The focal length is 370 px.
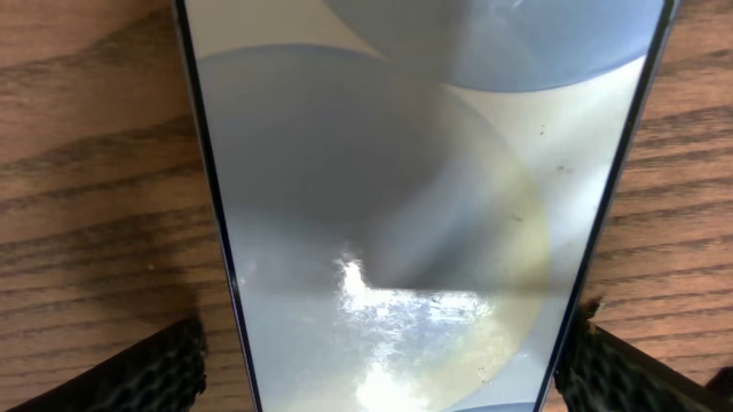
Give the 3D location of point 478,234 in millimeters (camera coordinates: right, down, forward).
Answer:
(22, 6, 75)

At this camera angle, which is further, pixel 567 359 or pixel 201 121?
pixel 567 359

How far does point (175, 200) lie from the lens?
0.079 metres

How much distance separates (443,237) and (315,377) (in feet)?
0.161

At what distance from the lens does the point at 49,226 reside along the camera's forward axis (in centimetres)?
8.2

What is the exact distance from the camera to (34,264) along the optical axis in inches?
3.40

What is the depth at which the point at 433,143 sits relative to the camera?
0.219ft

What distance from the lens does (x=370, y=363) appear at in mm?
91

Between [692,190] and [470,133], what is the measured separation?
0.053m

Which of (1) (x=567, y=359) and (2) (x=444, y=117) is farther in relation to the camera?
(1) (x=567, y=359)

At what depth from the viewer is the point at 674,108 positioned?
0.231 feet

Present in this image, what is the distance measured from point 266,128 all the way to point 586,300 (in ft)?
0.279

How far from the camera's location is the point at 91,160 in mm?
75

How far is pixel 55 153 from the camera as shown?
7.4cm

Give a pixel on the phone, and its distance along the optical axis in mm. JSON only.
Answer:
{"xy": [389, 366], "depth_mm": 91}

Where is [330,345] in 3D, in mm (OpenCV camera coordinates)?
(-9, 33, 88)

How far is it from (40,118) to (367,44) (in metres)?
0.065

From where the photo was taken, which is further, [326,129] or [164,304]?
[164,304]
